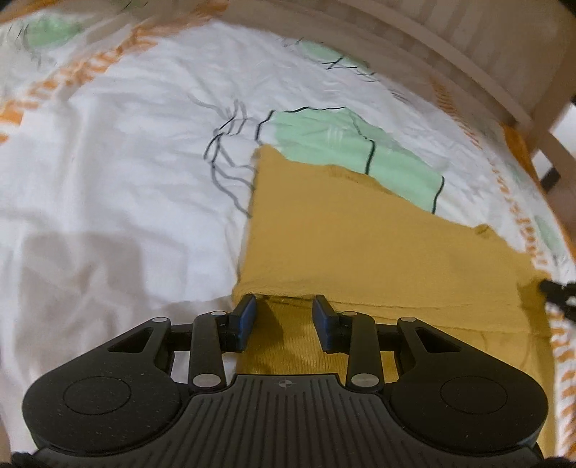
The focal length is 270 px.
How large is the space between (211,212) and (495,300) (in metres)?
0.291

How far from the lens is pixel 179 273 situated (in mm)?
147

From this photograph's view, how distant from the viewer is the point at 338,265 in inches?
7.23

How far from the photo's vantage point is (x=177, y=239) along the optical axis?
0.159 meters

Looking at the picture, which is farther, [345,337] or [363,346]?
[345,337]

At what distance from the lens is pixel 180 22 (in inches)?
18.83

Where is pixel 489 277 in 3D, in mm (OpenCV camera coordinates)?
(233, 41, 237)

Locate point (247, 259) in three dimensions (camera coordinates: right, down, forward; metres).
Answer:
(-0.023, 0.011, 0.166)

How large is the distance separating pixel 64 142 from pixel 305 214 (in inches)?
8.82

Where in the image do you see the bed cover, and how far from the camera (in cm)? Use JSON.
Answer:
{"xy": [108, 173], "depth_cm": 16.6}

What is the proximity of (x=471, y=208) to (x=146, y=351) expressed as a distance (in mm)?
400

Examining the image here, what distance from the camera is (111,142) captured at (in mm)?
186

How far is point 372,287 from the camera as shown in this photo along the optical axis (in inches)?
6.99

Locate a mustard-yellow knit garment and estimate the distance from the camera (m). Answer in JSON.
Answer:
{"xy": [360, 245], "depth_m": 0.203}

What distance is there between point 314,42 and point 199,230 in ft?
2.650

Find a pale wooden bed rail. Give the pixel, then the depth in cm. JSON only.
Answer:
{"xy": [450, 72], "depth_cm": 81.3}

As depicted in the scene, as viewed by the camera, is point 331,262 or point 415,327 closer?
point 415,327

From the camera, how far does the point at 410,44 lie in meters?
0.779

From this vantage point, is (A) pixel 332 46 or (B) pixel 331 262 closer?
(B) pixel 331 262

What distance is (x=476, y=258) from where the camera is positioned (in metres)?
0.249
